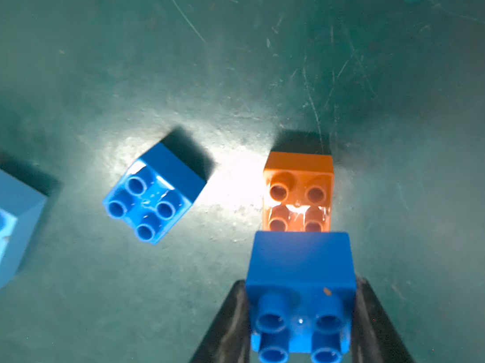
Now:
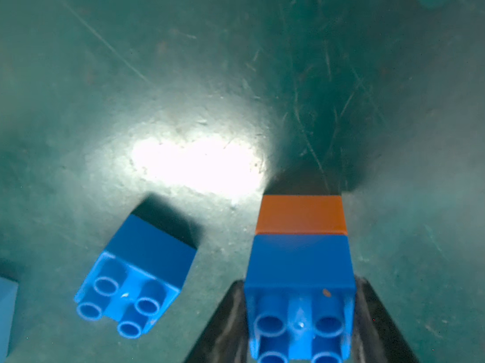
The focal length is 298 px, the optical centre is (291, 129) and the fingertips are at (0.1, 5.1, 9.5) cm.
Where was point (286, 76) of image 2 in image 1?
[300, 41]
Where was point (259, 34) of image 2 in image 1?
[284, 6]
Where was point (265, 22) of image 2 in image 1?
out of view
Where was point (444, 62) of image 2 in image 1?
[416, 45]
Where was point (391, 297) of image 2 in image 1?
[364, 253]
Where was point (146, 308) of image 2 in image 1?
[163, 212]
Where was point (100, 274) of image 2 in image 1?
[132, 175]
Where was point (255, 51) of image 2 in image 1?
[280, 18]
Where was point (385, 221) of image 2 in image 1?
[365, 175]
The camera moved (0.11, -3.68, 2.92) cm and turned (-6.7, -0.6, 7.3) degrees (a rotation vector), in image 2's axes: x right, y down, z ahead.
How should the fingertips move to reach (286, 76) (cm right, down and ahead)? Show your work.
In image 1: (300, 41)
Lens distortion: small
Without the rotation = (300, 41) rotated by (6.7, 0.6, -7.3) degrees = (290, 1)
Disparity in y = 1 - 76 = -75 px
Pixels from centre = 1 - 129 = -128 px
Depth = (focal length * move down - pixels from centre * move ahead) / disparity = (298 * (-3.68) - (-128) * 2.92) / (-75) = (-1096.64 - (-373.76)) / (-75) = -722.88 / (-75) = 9.6 cm
Right of the camera = (x - centre x) * depth / focal length = (286 - 291) * 9.6 / 298 = -0.2 cm
Down from the camera = (y - centre y) * depth / focal length = (76 - 129) * 9.6 / 298 = -1.7 cm
Offset = (right, down, depth) - fingertips = (-0.2, -1.7, 9.6) - (0.1, 5.1, 9.5) = (-0.3, -6.8, 0.1) cm
If I closed now, would that point be between the fingertips? no
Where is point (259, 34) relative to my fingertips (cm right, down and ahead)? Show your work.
In image 1: (284, 6)
Lens distortion: small
Without the rotation = (284, 6) rotated by (6.7, 0.6, -7.3) degrees = (268, -35)
Disparity in y = -35 - 34 = -69 px
Pixels from centre = -35 - 129 = -164 px
Depth = (focal length * move down - pixels from centre * move ahead) / disparity = (298 * (-3.68) - (-164) * 2.92) / (-69) = (-1096.64 - (-478.88)) / (-69) = -617.76 / (-69) = 9.0 cm
Right of the camera: about -1.0 cm
Down from the camera: about -2.7 cm
Offset = (right, down, depth) - fingertips = (-1.0, -2.7, 9.0) - (0.1, 5.1, 9.5) = (-1.1, -7.8, -0.5) cm
If I closed now, would that point be between the fingertips? no
